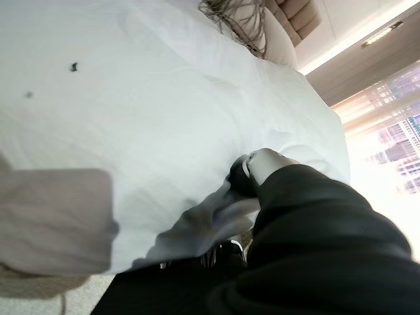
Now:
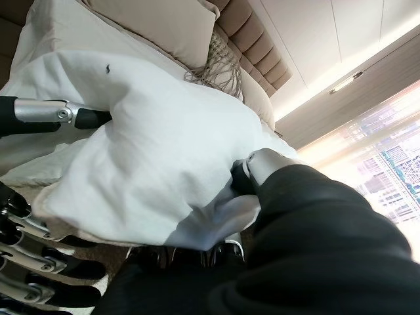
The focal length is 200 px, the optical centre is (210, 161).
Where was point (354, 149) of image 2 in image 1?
[379, 113]
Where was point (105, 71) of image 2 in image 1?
moved
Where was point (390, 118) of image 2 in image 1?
out of view
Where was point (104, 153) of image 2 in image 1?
out of view
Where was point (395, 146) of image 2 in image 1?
out of view
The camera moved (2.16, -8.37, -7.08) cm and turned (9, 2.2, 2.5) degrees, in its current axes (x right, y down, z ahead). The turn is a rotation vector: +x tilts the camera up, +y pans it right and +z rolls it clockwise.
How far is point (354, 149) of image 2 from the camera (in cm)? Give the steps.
Same point in image 1: (379, 113)
Lens distortion: small
Corrected for the turn = (379, 113) rotated by (-9, -2.2, -2.5) degrees = (361, 140)
Disparity in y = 140 - 149 = -9 px, too small to triangulate
Depth by eye ≈ 206.6 cm
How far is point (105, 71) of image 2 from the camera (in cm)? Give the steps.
Same point in image 1: it moved, so can't triangulate
Depth by eye ≈ 9.3 cm
